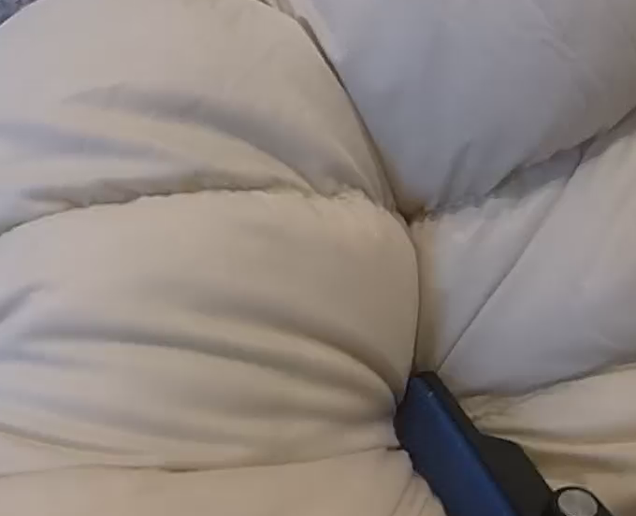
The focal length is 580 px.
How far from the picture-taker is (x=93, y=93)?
0.087 metres

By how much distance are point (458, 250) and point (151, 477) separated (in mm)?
70

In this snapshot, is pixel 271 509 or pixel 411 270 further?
pixel 411 270

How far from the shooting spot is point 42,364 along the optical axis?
0.255ft

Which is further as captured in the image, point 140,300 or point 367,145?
point 367,145

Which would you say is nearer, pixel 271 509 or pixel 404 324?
pixel 271 509

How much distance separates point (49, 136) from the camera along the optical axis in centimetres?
8.7

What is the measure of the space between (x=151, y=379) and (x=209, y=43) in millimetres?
56

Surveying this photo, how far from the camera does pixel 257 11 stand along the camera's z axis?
9.9 centimetres

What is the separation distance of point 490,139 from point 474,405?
0.052 metres

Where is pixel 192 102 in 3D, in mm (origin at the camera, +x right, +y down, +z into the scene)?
(-19, -25, 88)

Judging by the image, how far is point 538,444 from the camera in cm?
10.3

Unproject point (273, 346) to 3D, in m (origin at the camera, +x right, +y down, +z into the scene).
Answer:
(-0.006, 0.013, 0.086)

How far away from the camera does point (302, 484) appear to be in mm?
84

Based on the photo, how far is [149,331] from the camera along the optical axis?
0.079 metres

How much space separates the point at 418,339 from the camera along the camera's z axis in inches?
4.54

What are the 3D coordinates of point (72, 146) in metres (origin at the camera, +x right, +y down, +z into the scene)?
(-0.039, -0.018, 0.086)

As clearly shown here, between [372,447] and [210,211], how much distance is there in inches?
1.99

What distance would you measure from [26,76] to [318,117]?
54 mm

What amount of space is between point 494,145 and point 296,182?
3.9cm

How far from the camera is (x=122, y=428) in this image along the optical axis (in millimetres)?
76
